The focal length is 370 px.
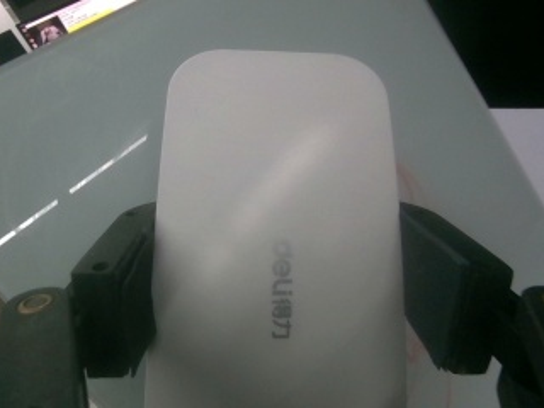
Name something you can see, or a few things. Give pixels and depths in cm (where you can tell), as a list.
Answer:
- white oblong eraser [277, 247]: 8.7 cm
- pale glass drawing board [46, 153]

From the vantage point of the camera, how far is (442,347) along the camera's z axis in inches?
3.06

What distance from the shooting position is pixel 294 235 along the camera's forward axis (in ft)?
0.289

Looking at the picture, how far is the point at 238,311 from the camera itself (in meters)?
0.083

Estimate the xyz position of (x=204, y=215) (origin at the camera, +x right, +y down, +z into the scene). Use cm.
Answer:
(-1.6, 0.3, 8.6)

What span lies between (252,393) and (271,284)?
25 mm

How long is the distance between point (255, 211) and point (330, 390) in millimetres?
44

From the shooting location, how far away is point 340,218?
0.298 feet

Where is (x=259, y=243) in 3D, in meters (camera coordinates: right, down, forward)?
(-0.003, 0.009, 0.086)

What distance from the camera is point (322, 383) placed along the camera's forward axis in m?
0.085

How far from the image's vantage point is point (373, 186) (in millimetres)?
94

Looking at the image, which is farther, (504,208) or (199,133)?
(504,208)

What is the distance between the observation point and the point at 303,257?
88 millimetres

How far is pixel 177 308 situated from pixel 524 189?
40.7 centimetres

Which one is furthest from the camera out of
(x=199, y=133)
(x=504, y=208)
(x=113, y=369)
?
(x=504, y=208)

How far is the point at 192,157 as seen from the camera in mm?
88

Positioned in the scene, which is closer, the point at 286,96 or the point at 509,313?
the point at 509,313

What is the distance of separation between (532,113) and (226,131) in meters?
0.521
